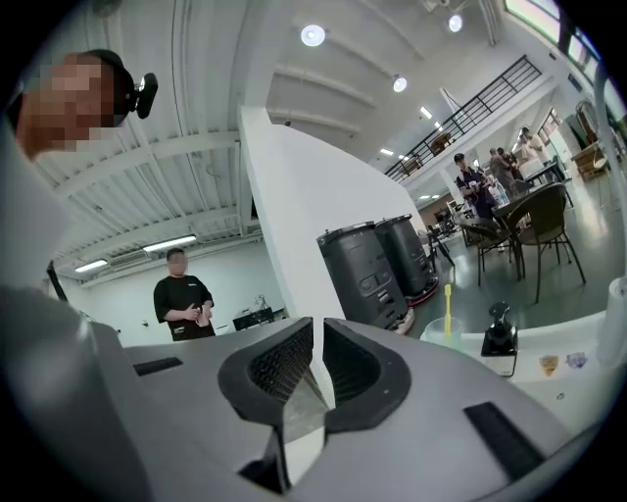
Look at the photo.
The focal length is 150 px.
As far as I can tell, point (185, 212) is 221 centimeters from the camera.
In camera coordinates, point (227, 173) has a depth of 193 centimeters.
Relative to the camera, point (236, 153) sits at a depth of 146 centimeters.
The distance between the lens and point (236, 190) is 223 centimeters.
The estimated depth of point (267, 125) from the camera is 98 centimeters.
